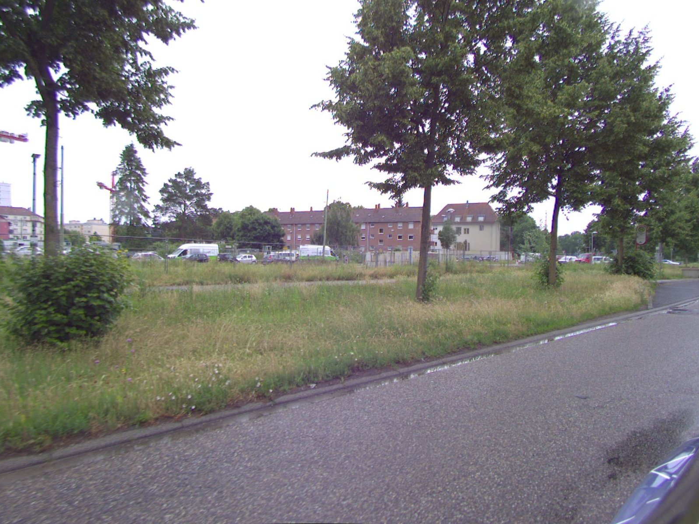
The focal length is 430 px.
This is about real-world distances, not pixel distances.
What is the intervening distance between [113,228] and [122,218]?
142 inches

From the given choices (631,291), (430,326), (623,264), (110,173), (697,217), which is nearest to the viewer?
(430,326)

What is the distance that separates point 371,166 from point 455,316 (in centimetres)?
543

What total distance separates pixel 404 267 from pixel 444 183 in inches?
509

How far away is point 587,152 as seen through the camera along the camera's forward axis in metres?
19.9

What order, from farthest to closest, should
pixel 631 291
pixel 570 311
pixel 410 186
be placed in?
pixel 631 291 → pixel 410 186 → pixel 570 311

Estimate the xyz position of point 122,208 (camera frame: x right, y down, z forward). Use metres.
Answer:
(-37.33, -8.41, 68.79)

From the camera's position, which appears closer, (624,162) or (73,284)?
(73,284)

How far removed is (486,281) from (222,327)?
15.0m

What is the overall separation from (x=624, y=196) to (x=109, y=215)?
237 feet

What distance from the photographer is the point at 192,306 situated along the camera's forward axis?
1058 cm

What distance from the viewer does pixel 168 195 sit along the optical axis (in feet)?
249

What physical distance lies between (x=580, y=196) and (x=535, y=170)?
3001 millimetres

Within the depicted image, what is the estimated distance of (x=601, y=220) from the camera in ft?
87.1

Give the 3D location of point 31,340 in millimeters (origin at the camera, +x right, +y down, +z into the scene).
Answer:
(-4688, 1114, 6061)

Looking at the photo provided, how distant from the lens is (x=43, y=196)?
6.68 m

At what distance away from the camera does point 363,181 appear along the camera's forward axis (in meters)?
15.6

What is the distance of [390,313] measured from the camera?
8153 millimetres

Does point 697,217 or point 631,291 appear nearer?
point 631,291

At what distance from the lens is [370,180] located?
1559 centimetres

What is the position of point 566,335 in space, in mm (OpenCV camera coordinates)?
(4419, 1450, 9258)

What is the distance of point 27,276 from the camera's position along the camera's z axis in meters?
6.34
